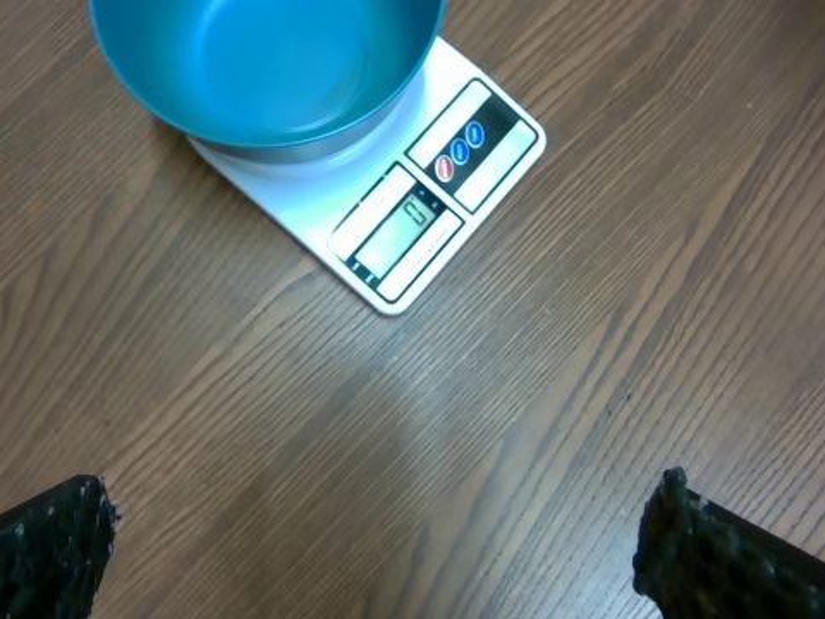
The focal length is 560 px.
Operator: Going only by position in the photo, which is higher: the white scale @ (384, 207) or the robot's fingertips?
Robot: the white scale @ (384, 207)
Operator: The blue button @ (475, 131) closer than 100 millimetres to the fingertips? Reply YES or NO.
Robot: NO
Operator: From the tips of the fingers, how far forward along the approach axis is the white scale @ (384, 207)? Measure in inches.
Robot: 10.0 inches
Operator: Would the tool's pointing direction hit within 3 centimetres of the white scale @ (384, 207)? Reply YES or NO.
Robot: YES
